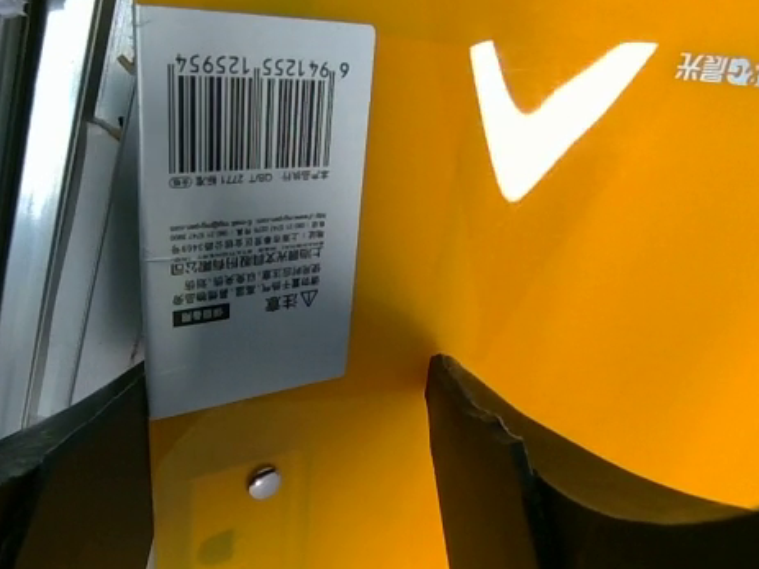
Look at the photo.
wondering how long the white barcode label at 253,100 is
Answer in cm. 6.9
